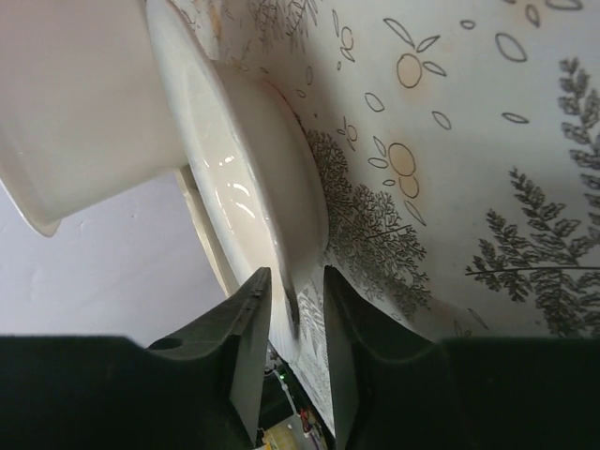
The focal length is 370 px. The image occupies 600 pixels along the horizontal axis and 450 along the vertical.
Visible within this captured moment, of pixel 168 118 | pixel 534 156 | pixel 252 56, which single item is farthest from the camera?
pixel 168 118

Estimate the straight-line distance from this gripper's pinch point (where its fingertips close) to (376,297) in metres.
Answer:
0.03

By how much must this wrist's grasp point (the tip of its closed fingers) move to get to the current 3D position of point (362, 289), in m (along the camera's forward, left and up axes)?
(0.013, -0.029, -0.007)

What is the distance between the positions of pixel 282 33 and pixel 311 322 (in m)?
0.20

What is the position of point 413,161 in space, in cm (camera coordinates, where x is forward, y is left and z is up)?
(9.8, -3.0, 1.8)

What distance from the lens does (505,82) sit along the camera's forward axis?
0.07 metres

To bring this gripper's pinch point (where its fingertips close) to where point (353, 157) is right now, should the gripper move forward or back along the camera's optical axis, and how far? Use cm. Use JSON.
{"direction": "back", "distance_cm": 2.4}

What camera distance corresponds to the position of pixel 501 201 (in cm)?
7.7

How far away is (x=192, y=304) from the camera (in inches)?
29.70

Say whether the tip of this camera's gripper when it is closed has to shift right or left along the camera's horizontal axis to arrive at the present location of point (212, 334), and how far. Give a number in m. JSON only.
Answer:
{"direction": "left", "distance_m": 0.018}

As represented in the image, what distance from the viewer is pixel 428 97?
84 millimetres

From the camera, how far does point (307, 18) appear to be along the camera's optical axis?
0.12m

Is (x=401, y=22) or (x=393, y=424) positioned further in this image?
(x=401, y=22)

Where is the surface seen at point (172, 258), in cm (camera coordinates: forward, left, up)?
(70.4, 24.4, -5.6)

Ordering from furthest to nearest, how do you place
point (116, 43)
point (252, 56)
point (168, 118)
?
point (168, 118)
point (116, 43)
point (252, 56)

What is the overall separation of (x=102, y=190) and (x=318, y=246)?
10.05 inches

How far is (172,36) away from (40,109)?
0.632 feet

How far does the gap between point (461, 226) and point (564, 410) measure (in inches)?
2.52

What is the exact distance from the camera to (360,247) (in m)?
0.15

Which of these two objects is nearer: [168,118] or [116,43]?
[116,43]

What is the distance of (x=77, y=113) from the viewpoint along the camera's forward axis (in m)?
0.29

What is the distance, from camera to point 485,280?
90 mm

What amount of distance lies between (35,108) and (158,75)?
9.7 cm

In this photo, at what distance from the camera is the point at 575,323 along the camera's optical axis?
7.2 cm

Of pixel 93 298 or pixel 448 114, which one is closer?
pixel 448 114

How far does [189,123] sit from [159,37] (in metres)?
0.06

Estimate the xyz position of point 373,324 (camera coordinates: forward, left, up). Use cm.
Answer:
(8.8, -1.7, -2.3)
